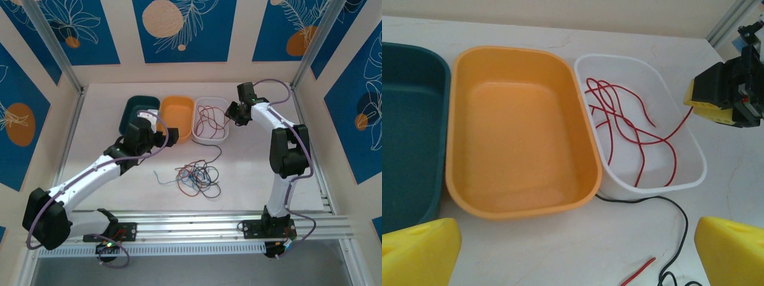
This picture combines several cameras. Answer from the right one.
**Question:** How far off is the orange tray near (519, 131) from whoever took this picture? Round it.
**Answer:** 34 centimetres, roughly.

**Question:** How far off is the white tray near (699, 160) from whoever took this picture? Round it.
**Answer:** 33 centimetres, roughly.

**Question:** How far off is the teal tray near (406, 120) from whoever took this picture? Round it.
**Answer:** 30 centimetres, roughly.

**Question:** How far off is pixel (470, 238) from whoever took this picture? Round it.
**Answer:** 26 centimetres, roughly.

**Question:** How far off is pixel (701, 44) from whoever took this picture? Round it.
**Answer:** 67 centimetres, roughly.

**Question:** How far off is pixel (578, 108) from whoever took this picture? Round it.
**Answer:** 32 centimetres, roughly.

